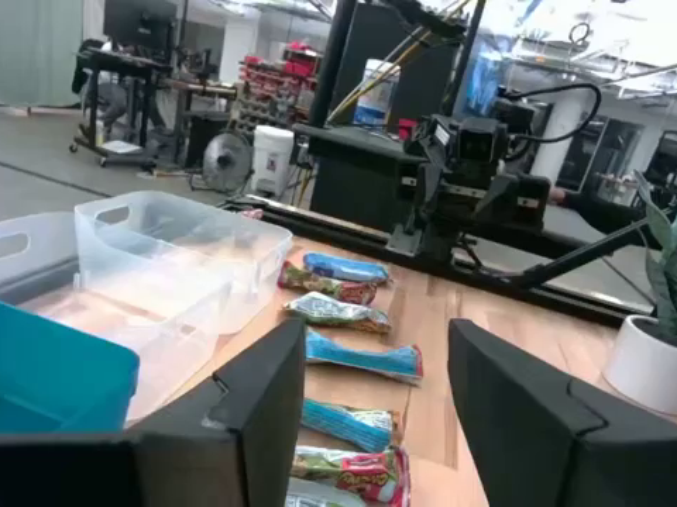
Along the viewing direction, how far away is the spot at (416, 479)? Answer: It's 356 millimeters away.
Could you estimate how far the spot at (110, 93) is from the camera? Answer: Somewhere near 4330 millimeters.
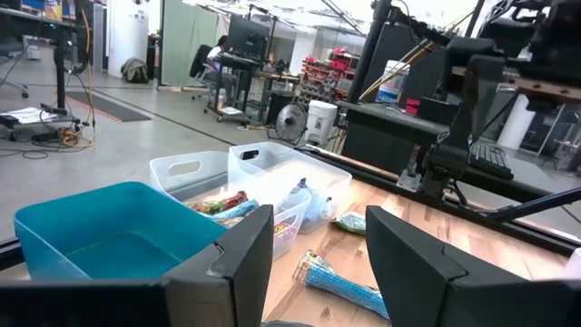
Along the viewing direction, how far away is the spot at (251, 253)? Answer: It's 70 millimeters away.
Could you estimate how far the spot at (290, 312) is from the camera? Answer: Somewhere near 317 millimeters.
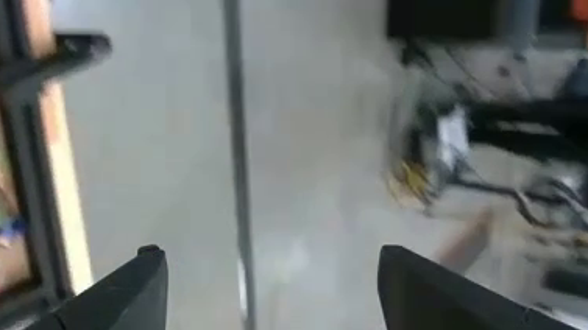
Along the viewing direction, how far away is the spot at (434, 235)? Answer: It's 3943 millimeters away.
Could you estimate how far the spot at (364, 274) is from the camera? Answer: Somewhere near 3068 millimeters.
